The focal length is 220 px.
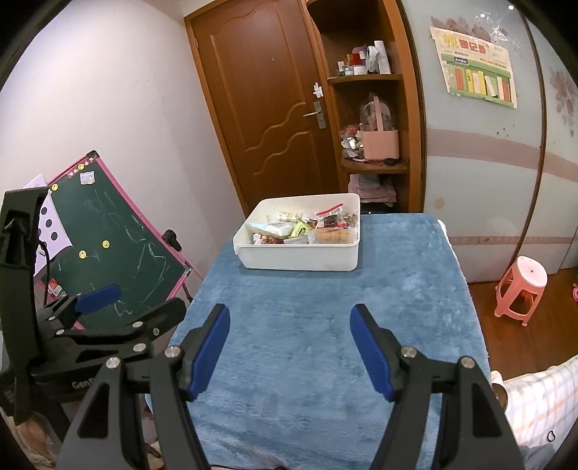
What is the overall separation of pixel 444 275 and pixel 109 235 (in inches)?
40.49

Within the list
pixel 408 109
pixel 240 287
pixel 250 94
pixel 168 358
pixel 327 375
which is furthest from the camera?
pixel 250 94

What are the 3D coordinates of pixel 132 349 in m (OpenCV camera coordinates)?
(-0.078, 0.051, 0.082)

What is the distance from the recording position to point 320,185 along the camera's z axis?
5.217 ft

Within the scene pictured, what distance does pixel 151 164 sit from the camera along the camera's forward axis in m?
0.958

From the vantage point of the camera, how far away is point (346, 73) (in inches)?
32.35

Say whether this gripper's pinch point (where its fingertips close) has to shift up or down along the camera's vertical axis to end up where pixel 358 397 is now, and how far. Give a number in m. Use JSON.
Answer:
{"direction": "down", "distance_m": 0.194}

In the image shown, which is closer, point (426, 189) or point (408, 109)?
point (408, 109)

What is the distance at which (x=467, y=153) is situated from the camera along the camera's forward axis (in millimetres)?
622

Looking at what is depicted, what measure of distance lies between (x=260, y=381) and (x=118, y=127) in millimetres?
1191

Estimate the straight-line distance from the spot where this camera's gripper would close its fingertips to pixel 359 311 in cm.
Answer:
4.2

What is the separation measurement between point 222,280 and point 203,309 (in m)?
0.101

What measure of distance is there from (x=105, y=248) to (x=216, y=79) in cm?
137.9

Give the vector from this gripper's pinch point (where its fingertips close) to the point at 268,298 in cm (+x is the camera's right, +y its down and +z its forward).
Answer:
(-4.6, 7.4, 35.4)

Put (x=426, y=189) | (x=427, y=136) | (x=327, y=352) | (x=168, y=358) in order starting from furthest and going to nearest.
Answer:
1. (x=426, y=189)
2. (x=427, y=136)
3. (x=327, y=352)
4. (x=168, y=358)

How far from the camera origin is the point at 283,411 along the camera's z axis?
28.2 cm

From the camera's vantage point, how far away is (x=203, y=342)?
0.266 feet

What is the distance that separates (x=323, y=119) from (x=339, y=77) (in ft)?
2.016

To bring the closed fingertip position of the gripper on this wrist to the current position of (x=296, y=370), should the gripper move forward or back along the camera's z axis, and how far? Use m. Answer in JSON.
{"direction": "forward", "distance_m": 0.208}

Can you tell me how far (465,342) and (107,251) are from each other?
3.369ft

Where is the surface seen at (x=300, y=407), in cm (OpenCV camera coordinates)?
(1.7, 24.8, 28.3)

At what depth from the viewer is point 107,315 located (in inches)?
21.10

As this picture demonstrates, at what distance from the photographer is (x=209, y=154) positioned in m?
1.425

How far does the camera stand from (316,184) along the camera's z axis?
1588 millimetres

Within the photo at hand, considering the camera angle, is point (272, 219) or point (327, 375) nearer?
point (327, 375)

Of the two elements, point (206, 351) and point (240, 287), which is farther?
point (240, 287)

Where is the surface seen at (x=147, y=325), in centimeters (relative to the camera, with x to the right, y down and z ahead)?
(-8.6, 4.7, 10.8)
